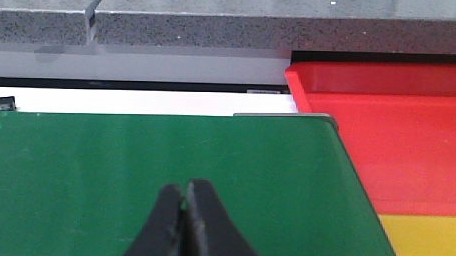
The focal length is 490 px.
Operator: Robot, how far forward along the gripper's pointing direction is the red plastic tray at column 421, row 126 from your fingertips? In cm, please.
Robot: 35 centimeters.
Operator: What's the end-effector-frame vertical offset between the gripper's line and the yellow plastic tray at column 452, row 255? In cm, please.
Robot: Down: 15 centimeters.
Operator: What's the camera depth reading for the yellow plastic tray at column 452, row 255? In cm, please.
Robot: 33 centimeters.
Operator: Left or right of the claw is the yellow plastic tray at column 452, row 255?
Robot: Right.
Operator: State whether the red plastic tray at column 421, row 126 appears left or right of the gripper.
Robot: Right.
